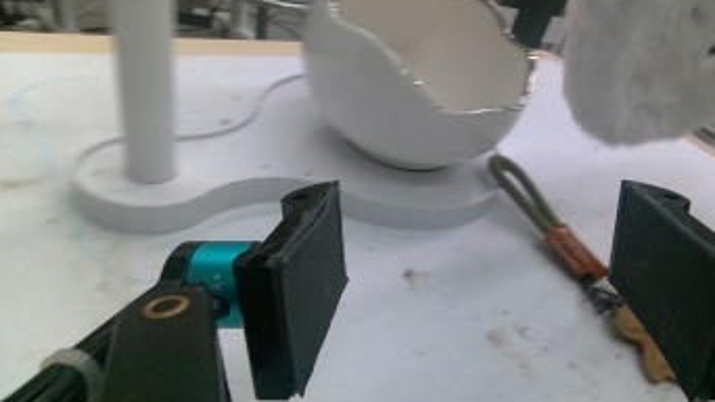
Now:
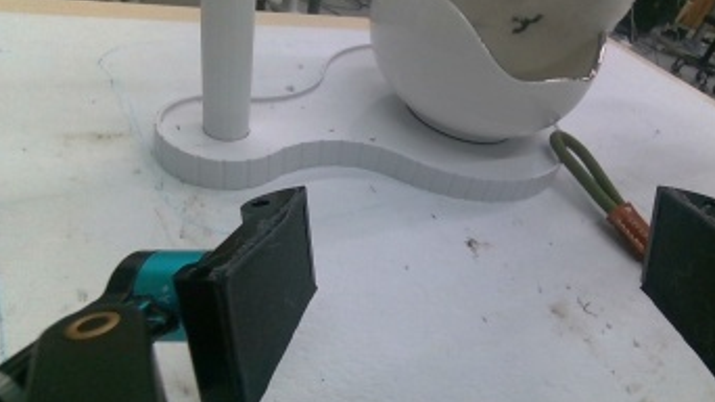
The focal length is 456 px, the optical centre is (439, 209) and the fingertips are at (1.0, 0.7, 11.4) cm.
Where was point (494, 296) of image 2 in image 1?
[431, 327]
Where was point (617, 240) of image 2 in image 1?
[554, 261]
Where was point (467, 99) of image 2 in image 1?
[399, 131]
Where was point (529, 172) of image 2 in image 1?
[467, 199]
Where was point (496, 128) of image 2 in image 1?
[433, 156]
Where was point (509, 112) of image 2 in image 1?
[441, 142]
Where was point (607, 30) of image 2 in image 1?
[536, 55]
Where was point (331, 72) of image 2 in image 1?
[267, 103]
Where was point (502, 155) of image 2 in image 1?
[440, 183]
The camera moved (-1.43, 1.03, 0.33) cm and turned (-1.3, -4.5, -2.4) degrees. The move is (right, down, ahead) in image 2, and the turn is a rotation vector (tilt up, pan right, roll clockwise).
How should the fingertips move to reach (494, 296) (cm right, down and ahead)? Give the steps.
In image 1: (431, 327)
Lens distortion: small
Without the rotation = (431, 327) rotated by (1.3, 4.5, 2.4) degrees = (462, 316)
Disparity in x = 462 - 494 = -32 px
Pixels from centre = 462 - 439 = 23 px
Depth = (focal length * move right - pixels from centre * move ahead) / disparity = (456 * (-1.43) - 23 * 0.33) / (-32) = (-652.08 - 7.59) / (-32) = -659.67 / (-32) = 20.6 cm
Right of the camera = (x - centre x) * depth / focal length = (494 - 439) * 20.6 / 456 = 2.5 cm
Down from the camera = (y - centre y) * depth / focal length = (296 - 209) * 20.6 / 456 = 3.9 cm
From the fingertips = (right, down, depth) - fingertips = (2.5, 3.9, 20.6) - (1.0, 0.7, 11.4) = (1.5, 3.2, 9.2) cm
If I closed now, would that point be between the fingertips? no
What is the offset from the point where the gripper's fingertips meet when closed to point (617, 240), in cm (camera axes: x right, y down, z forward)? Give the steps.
In image 1: (554, 261)
Lens distortion: small
Without the rotation = (554, 261) rotated by (1.3, 4.5, 2.4) degrees = (590, 257)
Disparity in x = 590 - 617 = -27 px
Pixels from centre = 590 - 439 = 151 px
Depth = (focal length * move right - pixels from centre * move ahead) / disparity = (456 * (-1.43) - 151 * 0.33) / (-27) = (-652.08 - 49.83) / (-27) = -701.91 / (-27) = 26.0 cm
Right of the camera = (x - centre x) * depth / focal length = (617 - 439) * 26.0 / 456 = 10.1 cm
Down from the camera = (y - centre y) * depth / focal length = (240 - 209) * 26.0 / 456 = 1.8 cm
From the fingertips = (right, down, depth) - fingertips = (10.1, 1.8, 26.0) - (1.0, 0.7, 11.4) = (9.1, 1.1, 14.6) cm
If I closed now, would that point be between the fingertips? no
